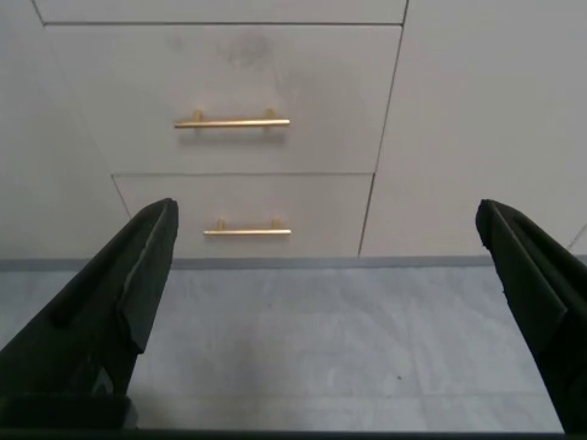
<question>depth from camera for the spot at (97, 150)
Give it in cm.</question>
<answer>The spot at (97, 150) is at a depth of 57.7cm.</answer>
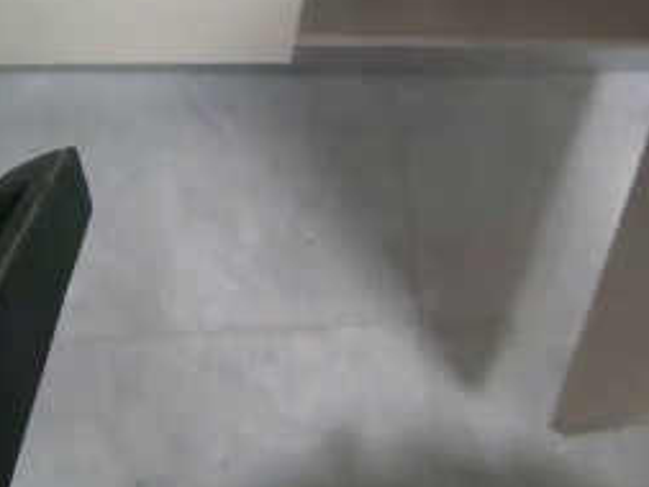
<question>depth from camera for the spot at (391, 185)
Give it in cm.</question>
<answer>The spot at (391, 185) is at a depth of 82.6cm.</answer>
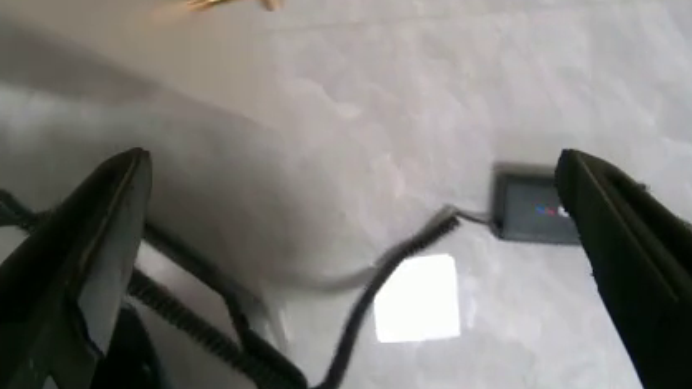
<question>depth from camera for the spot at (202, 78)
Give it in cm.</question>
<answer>The spot at (202, 78) is at a depth of 77.7cm.</answer>
